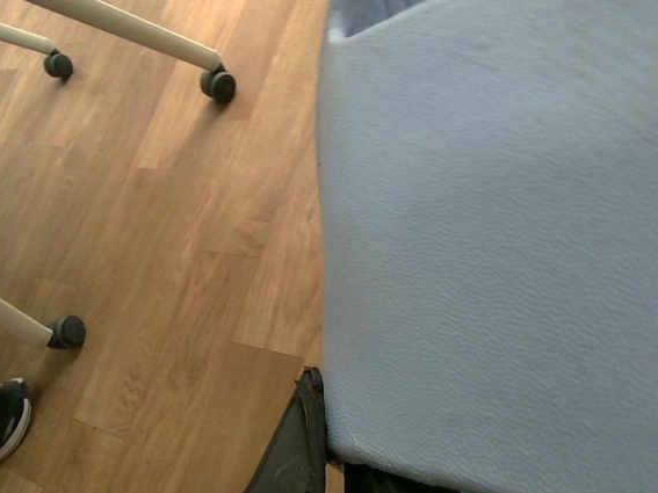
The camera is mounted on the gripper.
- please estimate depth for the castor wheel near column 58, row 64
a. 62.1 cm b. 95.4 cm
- b
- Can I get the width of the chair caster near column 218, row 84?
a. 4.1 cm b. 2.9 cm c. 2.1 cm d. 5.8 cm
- d
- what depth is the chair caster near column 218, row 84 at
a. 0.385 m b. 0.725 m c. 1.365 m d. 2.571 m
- b
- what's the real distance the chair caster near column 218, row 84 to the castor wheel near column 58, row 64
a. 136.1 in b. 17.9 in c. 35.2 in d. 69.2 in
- b
